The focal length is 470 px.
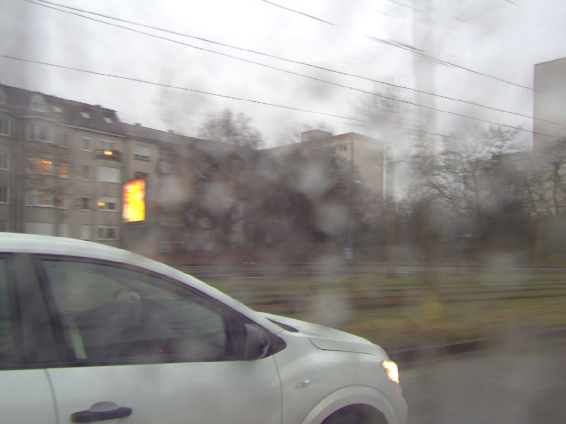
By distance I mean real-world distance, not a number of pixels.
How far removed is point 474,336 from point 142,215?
973 inches

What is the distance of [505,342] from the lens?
7.50m

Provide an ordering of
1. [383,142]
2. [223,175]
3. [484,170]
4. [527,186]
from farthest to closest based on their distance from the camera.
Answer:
[484,170] > [223,175] > [527,186] > [383,142]

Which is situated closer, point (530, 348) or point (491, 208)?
point (530, 348)

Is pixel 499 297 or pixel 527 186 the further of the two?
pixel 527 186

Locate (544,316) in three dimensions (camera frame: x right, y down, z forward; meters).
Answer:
(4.71, 1.84, 9.04)

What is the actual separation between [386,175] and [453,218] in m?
5.01

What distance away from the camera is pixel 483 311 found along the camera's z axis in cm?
955

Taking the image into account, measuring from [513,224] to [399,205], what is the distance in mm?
13776

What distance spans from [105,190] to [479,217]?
1443 inches

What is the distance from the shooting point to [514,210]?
50241 millimetres

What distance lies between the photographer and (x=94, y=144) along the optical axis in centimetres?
4717

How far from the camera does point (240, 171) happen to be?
3776 centimetres

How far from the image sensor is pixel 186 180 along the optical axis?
106ft

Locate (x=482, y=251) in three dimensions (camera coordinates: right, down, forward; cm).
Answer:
(1827, 355, 4591)

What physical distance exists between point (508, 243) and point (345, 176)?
19439 mm

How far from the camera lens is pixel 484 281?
18639 mm

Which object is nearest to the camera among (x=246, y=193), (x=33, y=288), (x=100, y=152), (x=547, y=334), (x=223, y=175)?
(x=33, y=288)

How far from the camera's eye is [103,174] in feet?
154

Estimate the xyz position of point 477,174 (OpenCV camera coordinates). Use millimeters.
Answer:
(16907, -3123, 44041)

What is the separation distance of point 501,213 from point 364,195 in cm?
1757

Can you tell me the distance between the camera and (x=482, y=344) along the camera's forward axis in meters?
7.23

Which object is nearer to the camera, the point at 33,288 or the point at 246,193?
the point at 33,288
